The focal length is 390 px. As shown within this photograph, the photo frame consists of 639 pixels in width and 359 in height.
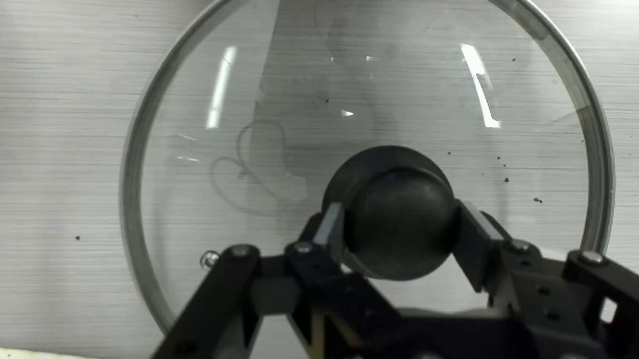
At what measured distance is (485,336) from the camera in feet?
0.276

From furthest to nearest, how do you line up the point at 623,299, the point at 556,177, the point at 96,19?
the point at 556,177, the point at 96,19, the point at 623,299

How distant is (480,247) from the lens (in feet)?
0.433

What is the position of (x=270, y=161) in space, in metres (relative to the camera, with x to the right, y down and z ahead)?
(-0.035, -0.013, 0.275)

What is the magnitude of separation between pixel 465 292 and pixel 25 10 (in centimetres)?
36.3

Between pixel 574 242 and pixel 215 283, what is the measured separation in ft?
0.958

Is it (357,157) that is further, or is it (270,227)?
(270,227)

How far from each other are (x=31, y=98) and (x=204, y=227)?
14.3 centimetres

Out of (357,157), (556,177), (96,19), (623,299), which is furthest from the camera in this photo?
(556,177)

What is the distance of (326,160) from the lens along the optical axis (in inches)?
10.87

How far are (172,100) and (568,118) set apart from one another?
280 millimetres

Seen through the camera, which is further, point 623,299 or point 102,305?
point 102,305

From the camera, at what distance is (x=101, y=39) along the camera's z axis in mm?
259

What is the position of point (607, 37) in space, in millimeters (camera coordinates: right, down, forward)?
(203, -101, 271)

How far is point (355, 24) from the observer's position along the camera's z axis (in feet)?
0.861

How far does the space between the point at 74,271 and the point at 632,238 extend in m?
0.417

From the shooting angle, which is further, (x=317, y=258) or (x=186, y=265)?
(x=186, y=265)

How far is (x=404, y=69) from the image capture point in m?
0.269

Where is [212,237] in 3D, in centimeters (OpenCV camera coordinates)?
(-7.7, 4.2, 28.1)

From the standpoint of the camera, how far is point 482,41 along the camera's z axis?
10.54 inches

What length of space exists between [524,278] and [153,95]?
0.177 m

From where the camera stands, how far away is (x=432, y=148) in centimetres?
27.8

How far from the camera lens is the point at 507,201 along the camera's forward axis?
0.937 feet
